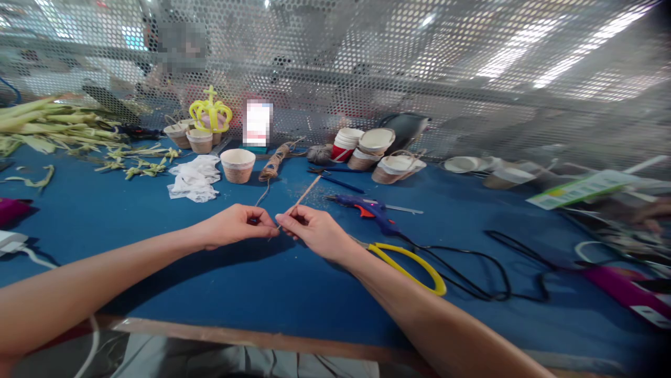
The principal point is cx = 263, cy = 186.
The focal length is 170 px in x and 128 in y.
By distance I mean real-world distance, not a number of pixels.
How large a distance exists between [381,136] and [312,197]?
28.1 centimetres

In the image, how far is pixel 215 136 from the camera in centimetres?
52.6

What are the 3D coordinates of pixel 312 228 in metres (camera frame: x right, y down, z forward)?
(0.062, 0.070, 0.210)

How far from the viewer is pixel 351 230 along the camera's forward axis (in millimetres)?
306

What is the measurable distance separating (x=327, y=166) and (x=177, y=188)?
405mm

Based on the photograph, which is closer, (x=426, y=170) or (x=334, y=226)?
(x=334, y=226)

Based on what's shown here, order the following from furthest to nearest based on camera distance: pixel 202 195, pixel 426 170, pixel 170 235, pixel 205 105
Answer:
pixel 426 170
pixel 205 105
pixel 202 195
pixel 170 235

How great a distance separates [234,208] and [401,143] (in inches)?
20.40

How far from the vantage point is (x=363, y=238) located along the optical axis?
11.39 inches

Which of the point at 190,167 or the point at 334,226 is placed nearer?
the point at 334,226

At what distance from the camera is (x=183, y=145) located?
49.9 cm

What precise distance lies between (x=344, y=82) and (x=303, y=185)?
357 millimetres

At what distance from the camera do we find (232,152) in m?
0.36

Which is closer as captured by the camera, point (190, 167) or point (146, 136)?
point (190, 167)

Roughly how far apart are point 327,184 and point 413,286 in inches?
11.18

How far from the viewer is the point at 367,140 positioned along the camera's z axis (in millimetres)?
427

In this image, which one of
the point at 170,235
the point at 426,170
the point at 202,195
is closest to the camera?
the point at 170,235

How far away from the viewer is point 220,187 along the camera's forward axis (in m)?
0.38

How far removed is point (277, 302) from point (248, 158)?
12.19 inches

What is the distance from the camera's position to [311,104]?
1.533 feet

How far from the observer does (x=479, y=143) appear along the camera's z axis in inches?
21.26

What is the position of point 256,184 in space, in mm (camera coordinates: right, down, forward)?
(-16, -7, 398)

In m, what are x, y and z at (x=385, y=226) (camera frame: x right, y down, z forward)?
(0.216, 0.094, 0.294)
